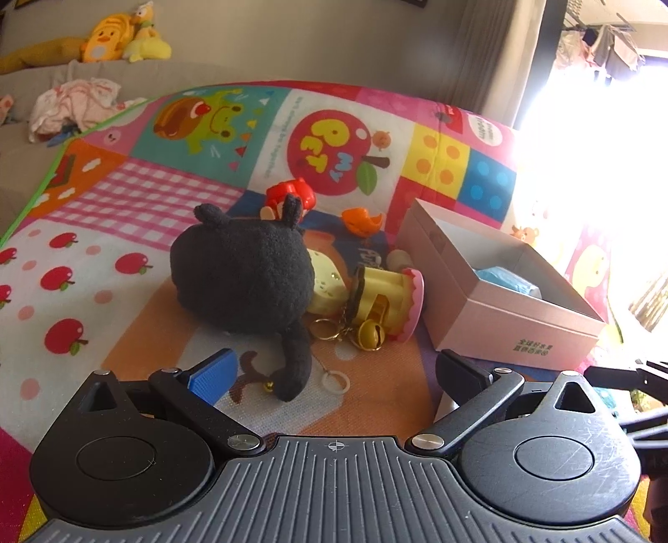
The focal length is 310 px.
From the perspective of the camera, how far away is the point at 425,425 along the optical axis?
168mm

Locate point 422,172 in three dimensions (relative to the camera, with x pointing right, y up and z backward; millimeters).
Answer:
(130, 153, -432)

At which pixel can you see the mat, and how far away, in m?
[125, 201], 0.292 m

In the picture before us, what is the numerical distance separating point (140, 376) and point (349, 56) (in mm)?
1274

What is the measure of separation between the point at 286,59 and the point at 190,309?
120.5 centimetres

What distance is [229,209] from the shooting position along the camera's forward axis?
13.50 inches

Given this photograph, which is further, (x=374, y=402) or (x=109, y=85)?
(x=109, y=85)

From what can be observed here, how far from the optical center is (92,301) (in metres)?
0.162

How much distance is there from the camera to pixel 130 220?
0.844 ft

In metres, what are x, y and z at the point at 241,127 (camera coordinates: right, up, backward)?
(-0.133, 0.211, -0.395)

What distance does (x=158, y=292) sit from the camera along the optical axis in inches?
7.64

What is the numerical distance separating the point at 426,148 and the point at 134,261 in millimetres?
409

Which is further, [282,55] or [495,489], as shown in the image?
[282,55]

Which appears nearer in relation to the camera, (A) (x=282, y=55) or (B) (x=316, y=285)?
(B) (x=316, y=285)

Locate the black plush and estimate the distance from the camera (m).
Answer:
(242, 276), 0.160 m

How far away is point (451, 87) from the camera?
0.791 meters

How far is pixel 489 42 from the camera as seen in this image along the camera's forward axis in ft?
1.864

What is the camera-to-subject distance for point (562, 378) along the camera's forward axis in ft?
0.253

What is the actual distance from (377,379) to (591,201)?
0.621 m
